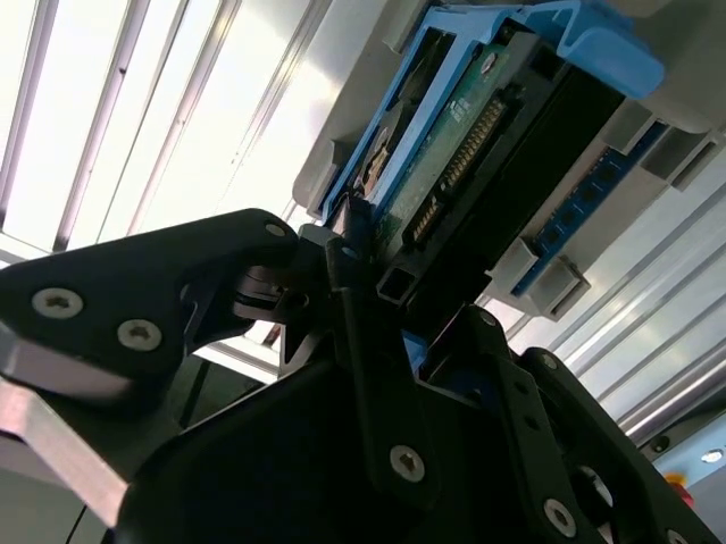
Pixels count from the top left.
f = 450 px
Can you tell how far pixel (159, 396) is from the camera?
About 6.7 cm from the camera.

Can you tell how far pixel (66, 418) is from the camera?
About 6.0 cm from the camera.

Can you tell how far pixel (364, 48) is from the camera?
About 24.3 cm from the camera.

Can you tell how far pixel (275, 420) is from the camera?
About 7.0 cm from the camera.

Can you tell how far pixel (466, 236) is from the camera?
About 10.4 cm from the camera.

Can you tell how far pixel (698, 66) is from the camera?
About 12.0 cm from the camera.

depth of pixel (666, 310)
About 34.9 cm.

